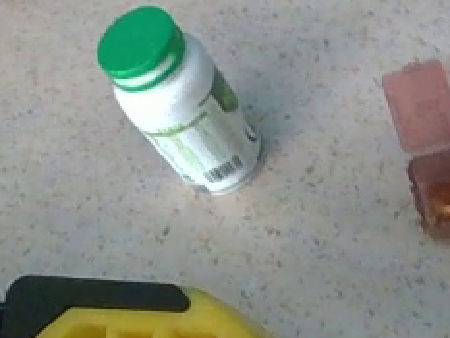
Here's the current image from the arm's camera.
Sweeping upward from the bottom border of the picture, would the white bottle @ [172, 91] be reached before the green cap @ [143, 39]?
yes
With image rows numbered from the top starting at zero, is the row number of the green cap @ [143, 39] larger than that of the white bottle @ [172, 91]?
no
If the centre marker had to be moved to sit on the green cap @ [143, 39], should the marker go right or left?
left
